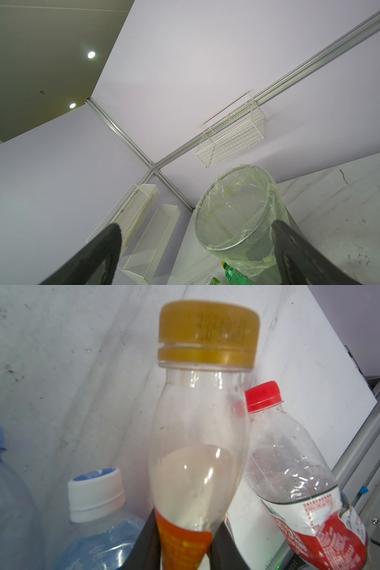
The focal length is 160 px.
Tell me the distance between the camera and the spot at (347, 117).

0.533 m.

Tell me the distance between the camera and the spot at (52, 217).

0.689 m.

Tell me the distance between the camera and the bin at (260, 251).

0.354 m.

